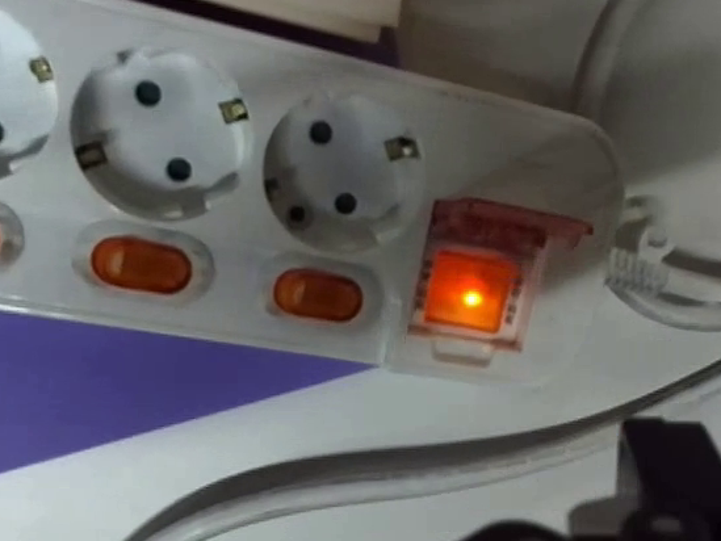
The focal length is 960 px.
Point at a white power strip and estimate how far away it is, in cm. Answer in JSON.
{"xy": [283, 197], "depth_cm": 24.5}
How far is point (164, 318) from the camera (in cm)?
23.4
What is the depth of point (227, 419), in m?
0.28
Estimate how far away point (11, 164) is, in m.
0.22
